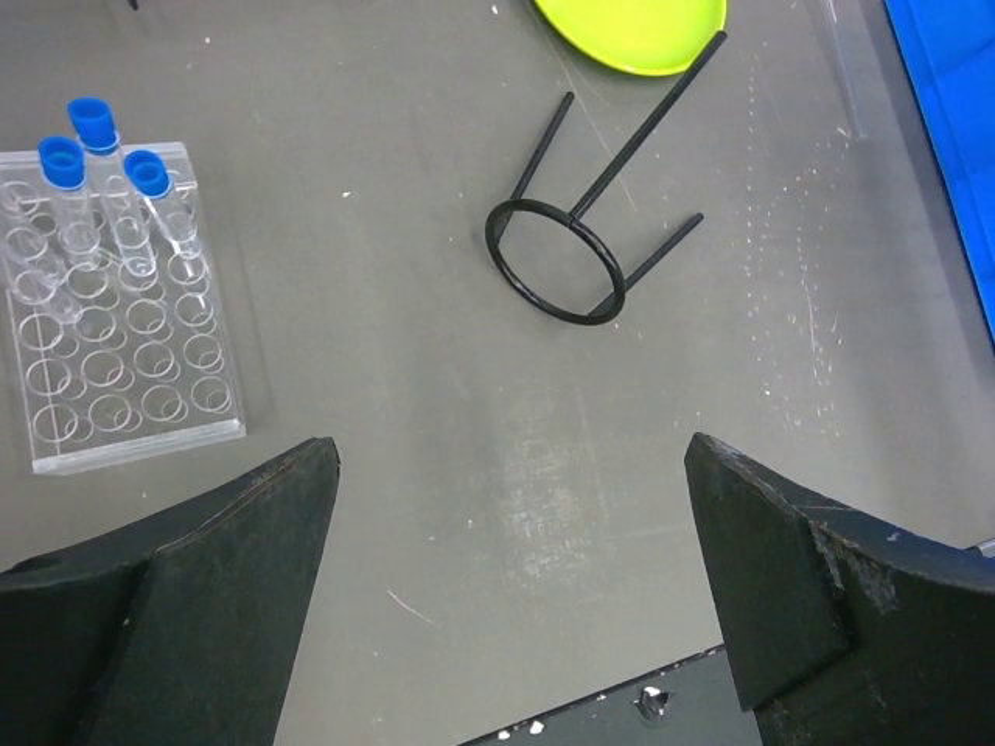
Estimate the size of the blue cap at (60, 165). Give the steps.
Physical size ≈ 1.8 cm
Edge pixels: (60, 135), (60, 188)
Apparent size = 188 − 135 = 53 px
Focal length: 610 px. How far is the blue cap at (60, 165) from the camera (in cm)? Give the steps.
Distance from the camera = focal length × physical size ÷ apparent size = 610 × 1.8 ÷ 53 = 20.7 cm
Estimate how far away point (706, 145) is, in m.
0.407
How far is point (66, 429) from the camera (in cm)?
24.8
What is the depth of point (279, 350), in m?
0.299
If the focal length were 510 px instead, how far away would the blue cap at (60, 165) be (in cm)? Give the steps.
Distance from the camera = focal length × physical size ÷ apparent size = 510 × 1.8 ÷ 53 = 17.3 cm
